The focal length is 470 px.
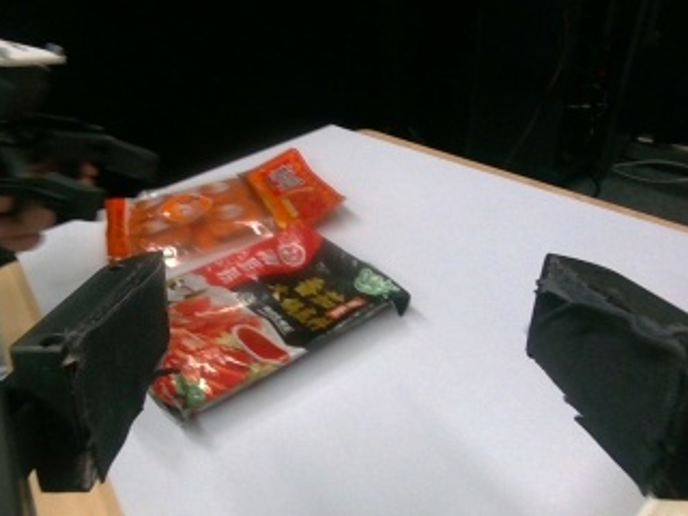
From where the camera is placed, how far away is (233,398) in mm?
322

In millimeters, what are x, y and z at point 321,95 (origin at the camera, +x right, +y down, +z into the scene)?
(-78, -537, 1543)

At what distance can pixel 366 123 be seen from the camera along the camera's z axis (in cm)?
173.3

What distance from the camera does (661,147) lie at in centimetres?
203.7

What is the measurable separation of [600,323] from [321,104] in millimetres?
1571

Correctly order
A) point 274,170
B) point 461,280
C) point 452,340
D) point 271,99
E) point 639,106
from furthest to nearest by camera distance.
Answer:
point 639,106 → point 271,99 → point 274,170 → point 461,280 → point 452,340

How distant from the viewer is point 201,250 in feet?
1.55

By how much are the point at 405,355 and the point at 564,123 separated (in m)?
1.56

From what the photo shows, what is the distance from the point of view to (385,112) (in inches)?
67.08

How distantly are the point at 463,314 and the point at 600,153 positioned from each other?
5.201ft

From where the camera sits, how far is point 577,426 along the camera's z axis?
29.2 centimetres

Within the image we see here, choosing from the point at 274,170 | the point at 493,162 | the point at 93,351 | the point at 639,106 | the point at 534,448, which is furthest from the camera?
the point at 639,106

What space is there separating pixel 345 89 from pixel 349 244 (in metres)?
1.26

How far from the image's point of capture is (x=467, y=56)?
1473 millimetres

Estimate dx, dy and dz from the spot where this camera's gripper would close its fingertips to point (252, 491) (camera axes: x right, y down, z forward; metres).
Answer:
(-0.052, 0.129, 0.153)

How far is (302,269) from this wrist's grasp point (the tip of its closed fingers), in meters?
0.31

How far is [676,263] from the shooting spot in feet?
1.37

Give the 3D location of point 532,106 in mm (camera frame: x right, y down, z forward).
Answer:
(594, -483, 1542)

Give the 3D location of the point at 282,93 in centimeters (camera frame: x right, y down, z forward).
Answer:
(-19.2, -51.0, 143.6)

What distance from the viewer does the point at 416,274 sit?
0.43m

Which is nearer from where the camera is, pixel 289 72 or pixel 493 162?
pixel 289 72

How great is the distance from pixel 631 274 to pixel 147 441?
1.304 feet

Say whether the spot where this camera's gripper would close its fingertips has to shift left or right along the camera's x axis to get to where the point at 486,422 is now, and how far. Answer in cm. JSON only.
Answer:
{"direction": "right", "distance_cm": 8.9}

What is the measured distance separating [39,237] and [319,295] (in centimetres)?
23.2

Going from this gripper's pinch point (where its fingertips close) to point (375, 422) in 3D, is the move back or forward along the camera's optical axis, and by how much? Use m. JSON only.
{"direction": "forward", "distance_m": 0.188}

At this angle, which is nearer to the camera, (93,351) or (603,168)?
(93,351)

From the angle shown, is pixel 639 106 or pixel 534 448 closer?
pixel 534 448
